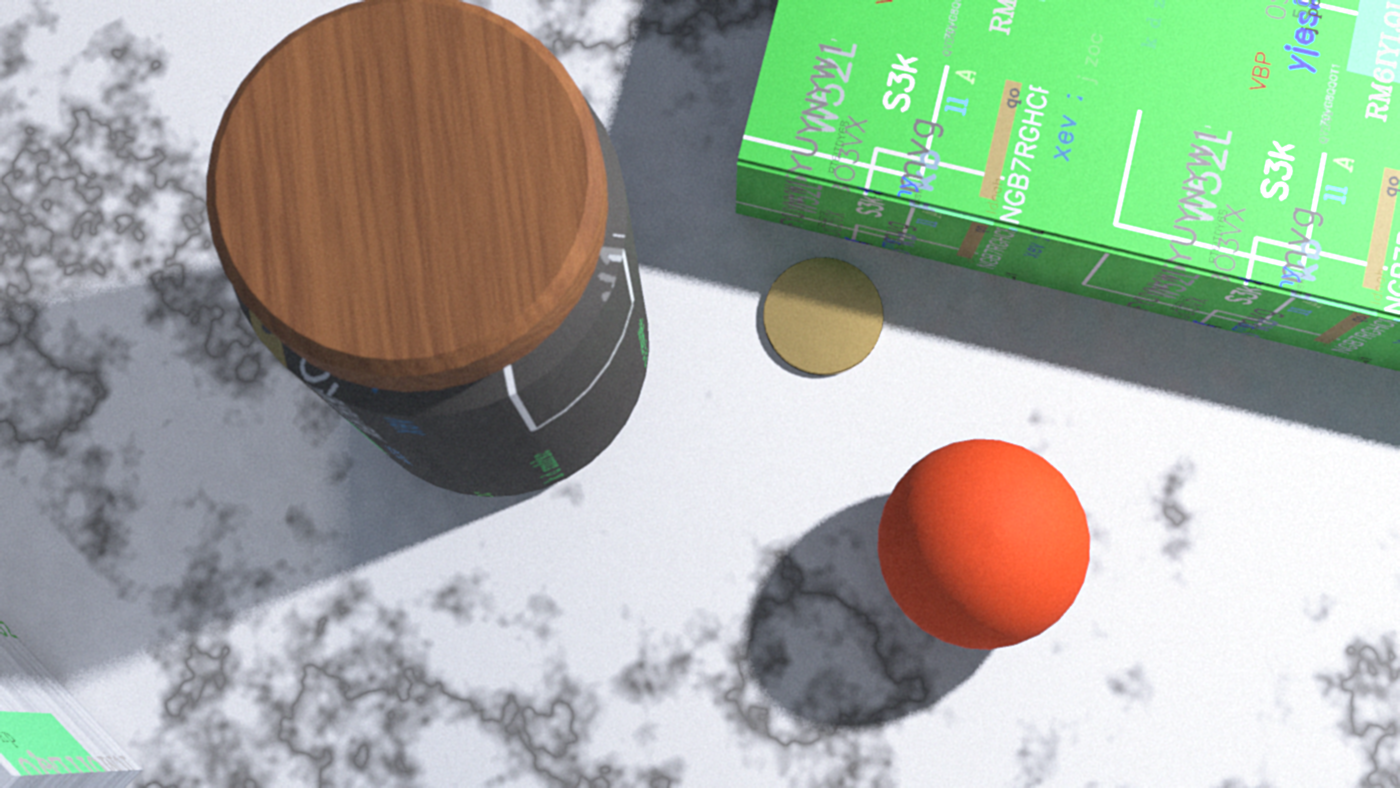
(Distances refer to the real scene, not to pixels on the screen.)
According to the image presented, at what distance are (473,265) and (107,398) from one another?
5.80 inches

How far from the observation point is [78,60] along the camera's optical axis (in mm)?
382

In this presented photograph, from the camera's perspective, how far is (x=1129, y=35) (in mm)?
346

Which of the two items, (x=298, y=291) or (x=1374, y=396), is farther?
(x=1374, y=396)

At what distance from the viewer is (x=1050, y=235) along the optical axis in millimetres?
339

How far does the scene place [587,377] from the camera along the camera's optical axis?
29.4cm

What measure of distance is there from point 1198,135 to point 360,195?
0.168 metres

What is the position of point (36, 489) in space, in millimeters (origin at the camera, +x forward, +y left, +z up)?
(365, 135, -19)

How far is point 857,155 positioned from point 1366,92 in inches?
3.85

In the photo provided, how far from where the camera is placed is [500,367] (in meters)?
0.262

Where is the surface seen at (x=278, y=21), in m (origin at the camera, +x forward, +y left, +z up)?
(0.383, 0.090, 0.079)

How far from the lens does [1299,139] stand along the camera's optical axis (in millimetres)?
341

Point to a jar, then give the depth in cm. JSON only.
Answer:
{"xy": [435, 241], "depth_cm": 25.4}

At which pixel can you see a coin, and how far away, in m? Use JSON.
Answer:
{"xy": [823, 316], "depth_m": 0.368}

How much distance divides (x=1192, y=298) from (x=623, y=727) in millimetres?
140

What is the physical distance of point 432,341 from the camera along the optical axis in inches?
9.87

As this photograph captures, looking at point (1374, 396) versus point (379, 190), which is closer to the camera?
point (379, 190)

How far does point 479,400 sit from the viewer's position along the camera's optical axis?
0.269 meters

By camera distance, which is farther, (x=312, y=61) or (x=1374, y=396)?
(x=1374, y=396)
